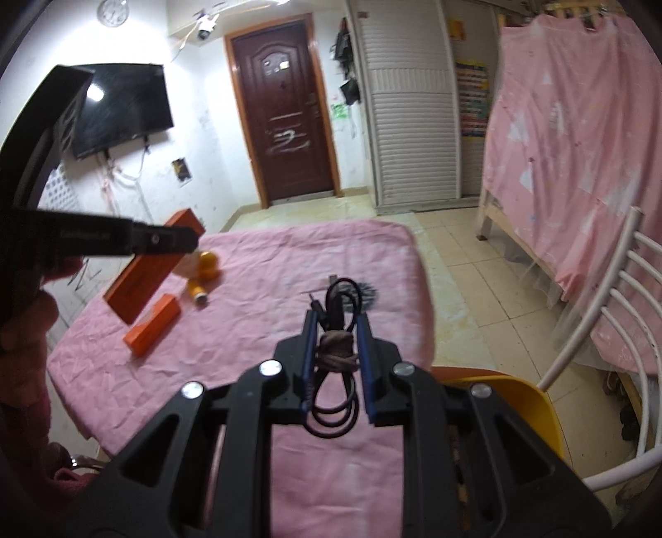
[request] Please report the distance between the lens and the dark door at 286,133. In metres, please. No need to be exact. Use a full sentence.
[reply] Along the camera's viewing axis, the dark door at 286,133 is 2.35 metres out.
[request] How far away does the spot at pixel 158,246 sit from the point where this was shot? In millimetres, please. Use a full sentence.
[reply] The range from the camera to the spot at pixel 158,246 is 125 millimetres.
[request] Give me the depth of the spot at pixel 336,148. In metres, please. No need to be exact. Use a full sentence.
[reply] The depth of the spot at pixel 336,148 is 2.39 metres.
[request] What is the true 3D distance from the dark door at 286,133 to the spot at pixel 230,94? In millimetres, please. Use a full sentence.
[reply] The distance from the dark door at 286,133 to the spot at pixel 230,94 is 750 millimetres.
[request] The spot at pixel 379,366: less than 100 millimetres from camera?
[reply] yes
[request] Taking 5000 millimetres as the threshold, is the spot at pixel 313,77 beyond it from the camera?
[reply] no
